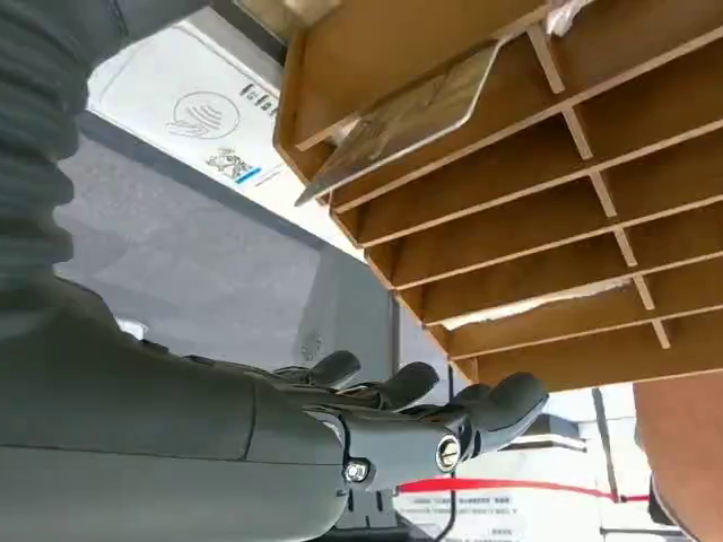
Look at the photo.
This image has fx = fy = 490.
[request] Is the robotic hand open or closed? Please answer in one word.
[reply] Open
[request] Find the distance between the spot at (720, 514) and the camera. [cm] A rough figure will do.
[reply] 51 centimeters.
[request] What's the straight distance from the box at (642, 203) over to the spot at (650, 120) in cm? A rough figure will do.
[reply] 3 centimeters.
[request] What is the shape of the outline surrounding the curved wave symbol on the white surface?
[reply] The outline surrounding the symbol is a circle.
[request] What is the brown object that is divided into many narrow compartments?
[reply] A compartmented storage rack
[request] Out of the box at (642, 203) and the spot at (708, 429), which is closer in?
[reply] The box at (642, 203).
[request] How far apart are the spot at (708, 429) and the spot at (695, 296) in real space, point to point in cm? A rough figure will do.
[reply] 47 centimeters.
